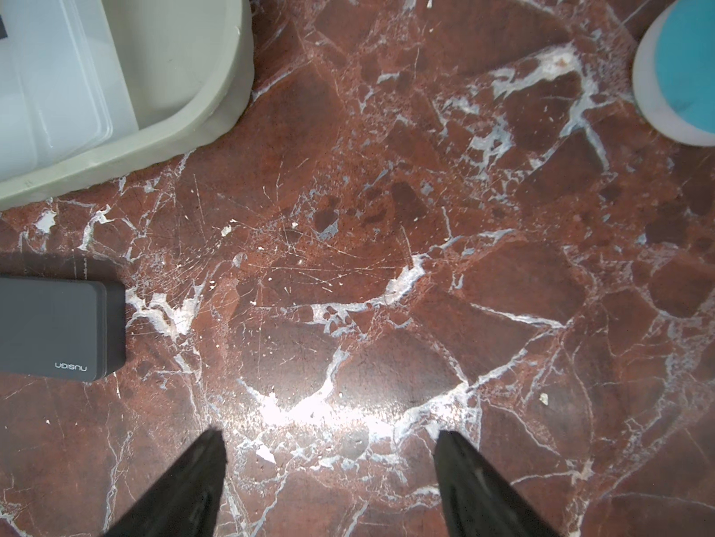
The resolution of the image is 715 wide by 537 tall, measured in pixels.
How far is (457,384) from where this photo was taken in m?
0.21

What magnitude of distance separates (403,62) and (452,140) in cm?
5.8

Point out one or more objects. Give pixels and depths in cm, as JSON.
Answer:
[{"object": "black pencil case", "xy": [11, 326], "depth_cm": 20.2}]

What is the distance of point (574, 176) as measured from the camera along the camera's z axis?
7.96 inches

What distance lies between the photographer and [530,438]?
212 mm

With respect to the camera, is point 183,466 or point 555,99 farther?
point 555,99

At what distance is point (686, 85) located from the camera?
17.0 centimetres

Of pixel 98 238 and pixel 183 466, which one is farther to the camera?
pixel 98 238

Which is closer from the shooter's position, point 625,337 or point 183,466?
point 183,466

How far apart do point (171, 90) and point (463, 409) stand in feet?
0.98

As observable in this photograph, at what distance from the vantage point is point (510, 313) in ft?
0.68

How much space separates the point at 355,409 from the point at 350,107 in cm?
19.8

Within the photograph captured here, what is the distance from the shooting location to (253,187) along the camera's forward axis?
0.699 ft

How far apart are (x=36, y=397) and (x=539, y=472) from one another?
0.40 metres

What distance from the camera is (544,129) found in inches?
7.93

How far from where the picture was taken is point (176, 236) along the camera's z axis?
8.59 inches

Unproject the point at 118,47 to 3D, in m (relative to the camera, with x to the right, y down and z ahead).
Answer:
(-0.179, -0.154, 0.209)

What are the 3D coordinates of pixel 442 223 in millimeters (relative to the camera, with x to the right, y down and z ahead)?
(55, -28, 208)
